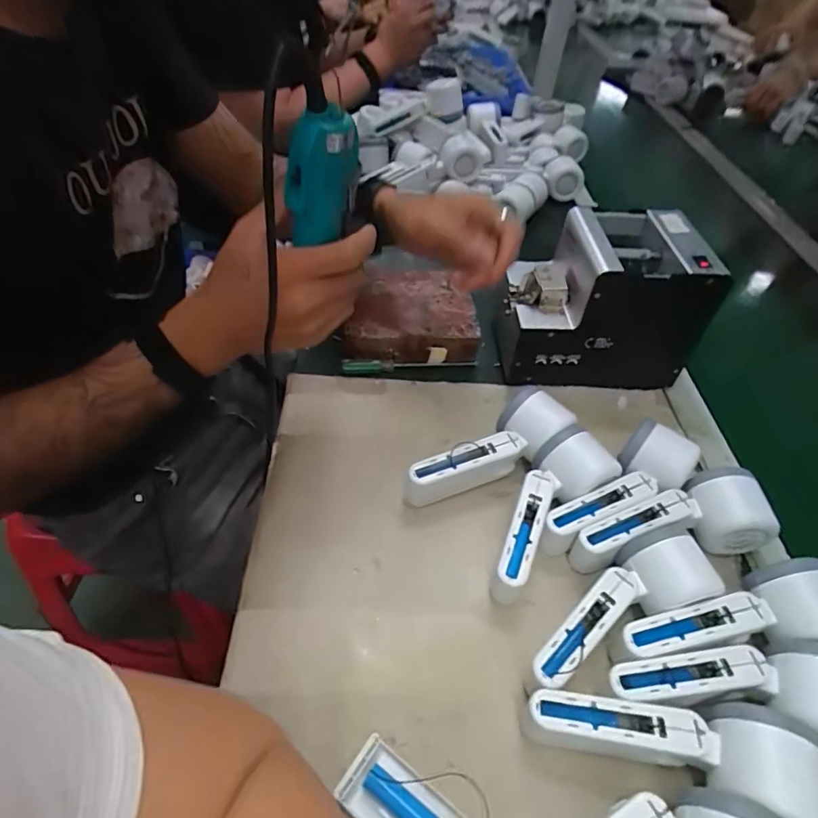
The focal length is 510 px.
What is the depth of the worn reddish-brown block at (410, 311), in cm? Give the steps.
Opposite edges: (342, 330), (480, 330)
Real span ≈ 16.1 cm
Span in the image = 480 − 342 = 138 px
Depth = focal length × real span / span in the image = 510 × 16.1 / 138 = 59.5 cm
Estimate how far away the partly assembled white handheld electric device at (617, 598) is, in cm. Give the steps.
Opposite edges: (531, 686), (720, 576)
Real span ≈ 15.9 cm
Span in the image = √((720 − 531)² + (686 − 576)²) = 219 px
Depth = focal length × real span / span in the image = 510 × 15.9 / 219 = 37.0 cm
